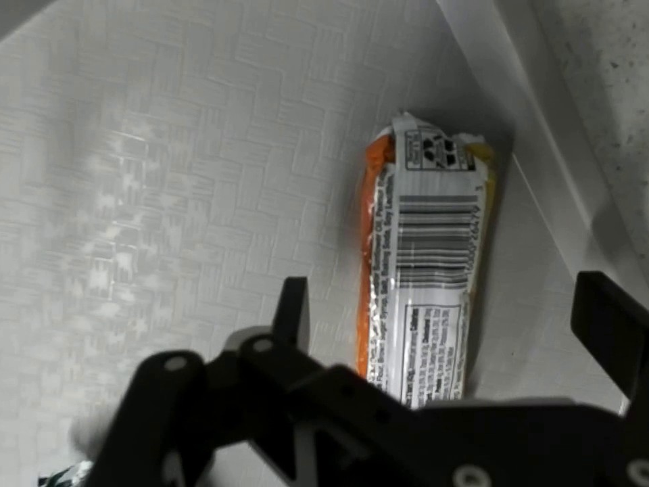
Prompt: How far away does the wrapped snack bar at <428, 270> sit from the point where this was shot?
A) 4.4 in
B) 6.3 in
Response: B

Prompt: If I'm looking through this camera, how far away is the spot at pixel <558, 331>?
A) 7.9 in
B) 4.6 in
Response: A

Prompt: Let me know whether the spot at pixel <522, 179> is farther from the camera than 10 in.
A) Yes
B) No
Response: B

Prompt: How do the spot at pixel <44, 443> and the spot at pixel <91, 143> compare, which is closer to the camera?
A) the spot at pixel <44, 443>
B) the spot at pixel <91, 143>
Response: B

